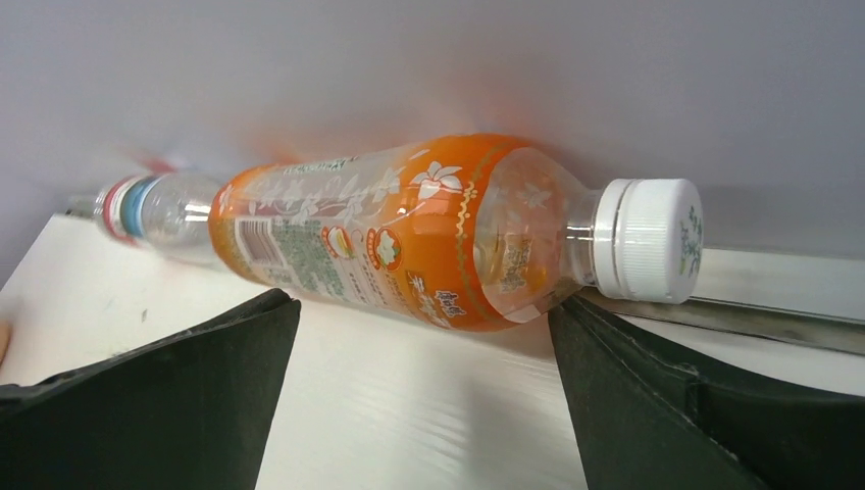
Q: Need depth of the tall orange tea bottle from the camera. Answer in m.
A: 0.109
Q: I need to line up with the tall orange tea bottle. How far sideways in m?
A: 0.007 to the right
